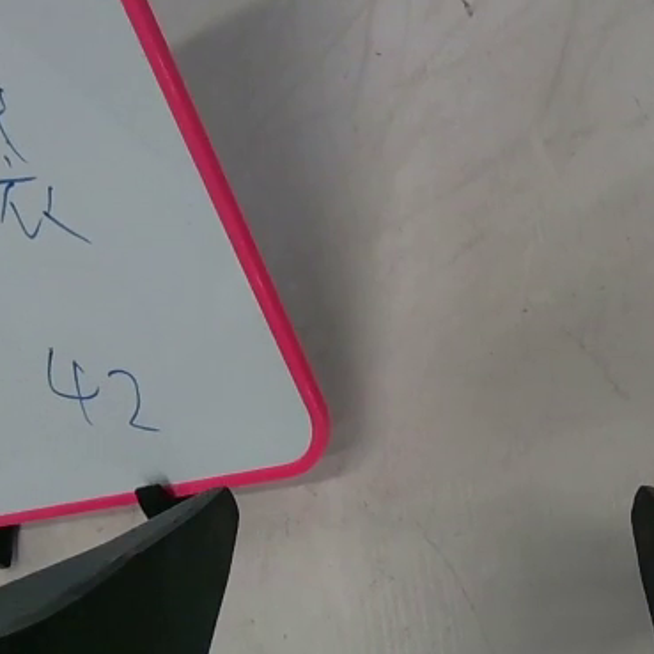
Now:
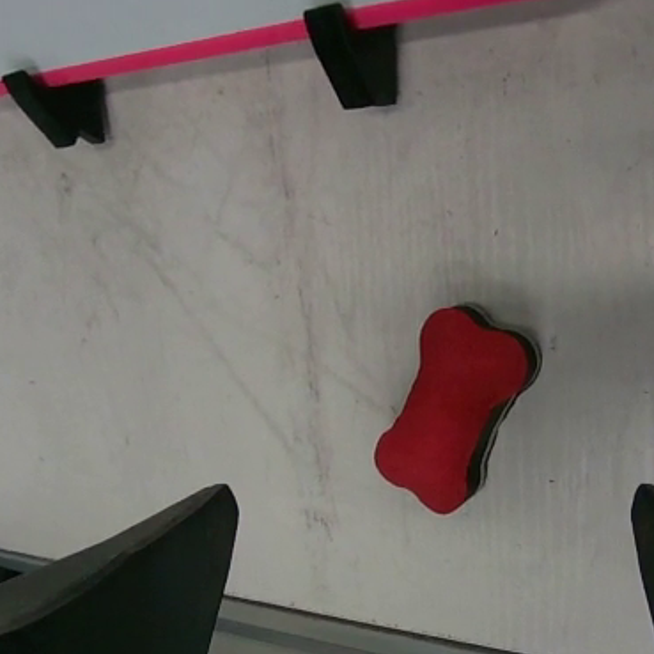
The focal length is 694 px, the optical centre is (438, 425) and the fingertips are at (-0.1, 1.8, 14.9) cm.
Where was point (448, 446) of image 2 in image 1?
out of view
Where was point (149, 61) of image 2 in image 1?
[42, 516]
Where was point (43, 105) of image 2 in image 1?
out of view
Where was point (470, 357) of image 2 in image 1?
out of view
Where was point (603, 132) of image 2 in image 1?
[351, 559]
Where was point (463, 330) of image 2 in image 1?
out of view
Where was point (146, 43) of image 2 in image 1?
[40, 505]
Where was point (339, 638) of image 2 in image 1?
out of view
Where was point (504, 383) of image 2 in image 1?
out of view
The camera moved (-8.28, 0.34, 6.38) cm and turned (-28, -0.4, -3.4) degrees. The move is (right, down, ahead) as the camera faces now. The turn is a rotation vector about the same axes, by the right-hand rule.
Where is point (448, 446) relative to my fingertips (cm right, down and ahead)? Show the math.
In image 1: out of view, so can't triangulate
Depth ≈ 23.8 cm
Right of the camera = (x - centre x) × depth / focal length = (448 - 438) × 23.8 / 694 = 0.3 cm
Down from the camera = (y - centre y) × depth / focal length = (446 - 425) × 23.8 / 694 = 0.7 cm
From the fingertips = (right, down, depth) - fingertips = (0.3, 0.7, 23.8) - (-0.1, 1.8, 14.9) = (0.4, -1.1, 8.9) cm
If I closed now, would that point be between the fingertips? no
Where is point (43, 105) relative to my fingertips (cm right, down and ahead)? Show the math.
In image 1: out of view, so can't triangulate
Depth ≈ 27.2 cm
Right of the camera ≈ -15.7 cm
Down from the camera ≈ -12.7 cm
From the fingertips = (right, down, depth) - fingertips = (-15.7, -12.7, 27.2) - (-0.1, 1.8, 14.9) = (-15.6, -14.5, 12.3) cm
If I closed now, would that point be between the fingertips? no
